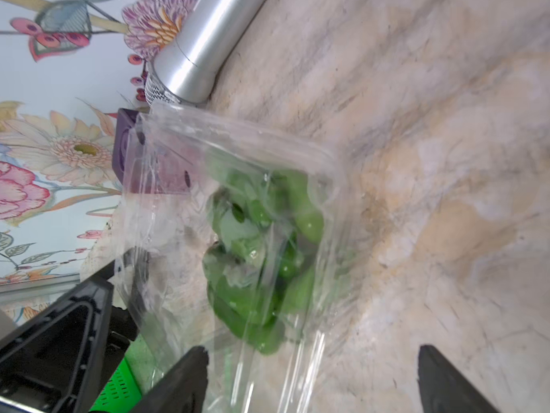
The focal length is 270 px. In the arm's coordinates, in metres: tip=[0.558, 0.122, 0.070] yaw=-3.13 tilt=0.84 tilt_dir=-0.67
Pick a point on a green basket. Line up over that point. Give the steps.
Green basket: pixel (121, 395)
Where the gripper would land: (384, 322)
Offset right in the picture ≈ -0.359 m
Offset up in the picture ≈ -0.168 m
Picture right, in the arm's axes = (cos(yaw), sin(yaw)) = (cos(-3.13), sin(-3.13)) = (-1.000, -0.012)
Picture up, in the arm's axes = (-sin(yaw), cos(yaw)) = (0.012, -1.000)
Move = offset right × picture right + offset up × picture up = -0.359 × (-1.000, -0.012) + (-0.168) × (0.012, -1.000) = (0.357, 0.172) m
Goal = tip + move = (0.558, 0.122) + (0.357, 0.172) = (0.915, 0.294) m
Length of the move = √(0.357² + 0.172²) = 0.396 m
Lined up before the move (within 0.02 m)? 0.396 ≥ 0.02, so no
